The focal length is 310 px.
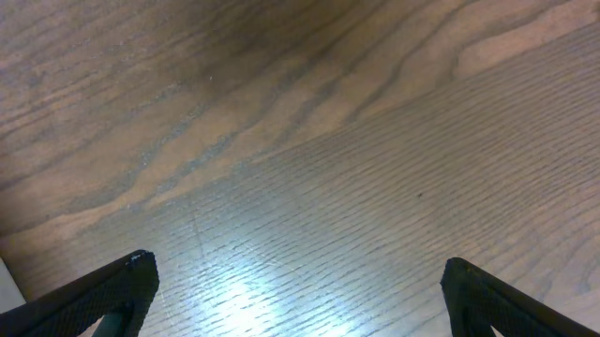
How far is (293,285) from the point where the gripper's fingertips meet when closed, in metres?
0.12

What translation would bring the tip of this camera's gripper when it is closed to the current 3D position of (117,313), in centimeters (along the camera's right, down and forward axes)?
(-4.5, 0.2, -1.8)

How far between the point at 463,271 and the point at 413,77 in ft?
0.48

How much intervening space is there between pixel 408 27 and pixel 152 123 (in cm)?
17.5

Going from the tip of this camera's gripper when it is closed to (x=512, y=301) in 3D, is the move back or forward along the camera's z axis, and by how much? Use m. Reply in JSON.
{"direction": "back", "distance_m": 0.026}

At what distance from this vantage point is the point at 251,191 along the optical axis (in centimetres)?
20.1

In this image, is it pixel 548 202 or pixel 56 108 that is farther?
pixel 548 202

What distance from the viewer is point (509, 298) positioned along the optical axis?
70mm

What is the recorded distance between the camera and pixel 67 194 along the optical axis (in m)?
0.20

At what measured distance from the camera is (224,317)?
8.26 inches

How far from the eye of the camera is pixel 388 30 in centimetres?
19.4

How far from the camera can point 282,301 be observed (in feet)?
0.69

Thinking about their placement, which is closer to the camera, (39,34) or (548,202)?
(39,34)

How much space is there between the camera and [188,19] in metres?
0.19

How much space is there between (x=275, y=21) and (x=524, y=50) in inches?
6.51

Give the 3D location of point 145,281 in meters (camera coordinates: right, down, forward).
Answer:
(-0.045, 0.034, 0.090)

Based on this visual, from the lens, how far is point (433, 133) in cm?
20.3

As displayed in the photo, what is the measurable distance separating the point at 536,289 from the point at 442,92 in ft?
0.53

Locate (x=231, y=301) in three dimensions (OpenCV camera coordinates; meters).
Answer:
(-0.046, 0.093, 0.209)

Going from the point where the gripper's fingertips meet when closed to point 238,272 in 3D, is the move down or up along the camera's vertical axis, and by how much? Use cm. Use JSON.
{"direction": "down", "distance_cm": 3.7}

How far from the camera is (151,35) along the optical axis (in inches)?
7.40

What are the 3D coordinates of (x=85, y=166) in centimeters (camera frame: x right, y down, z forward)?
(-13.6, -0.1, 19.5)

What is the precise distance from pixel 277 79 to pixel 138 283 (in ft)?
0.47

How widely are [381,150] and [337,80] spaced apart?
54 millimetres
